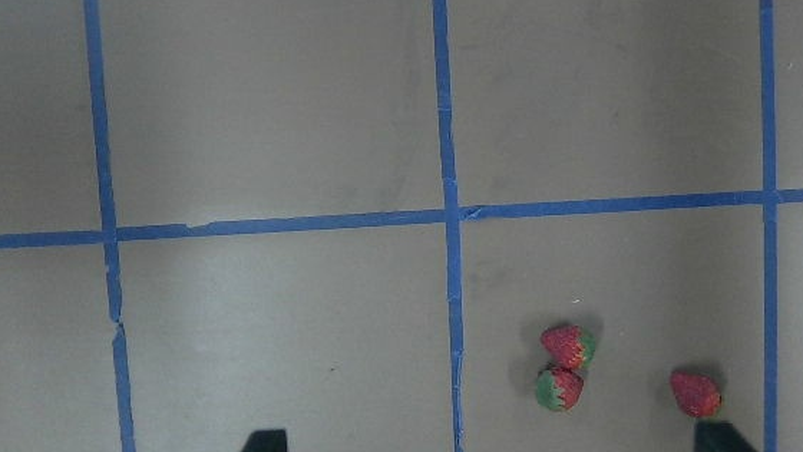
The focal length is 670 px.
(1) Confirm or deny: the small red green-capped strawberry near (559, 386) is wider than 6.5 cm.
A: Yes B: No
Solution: B
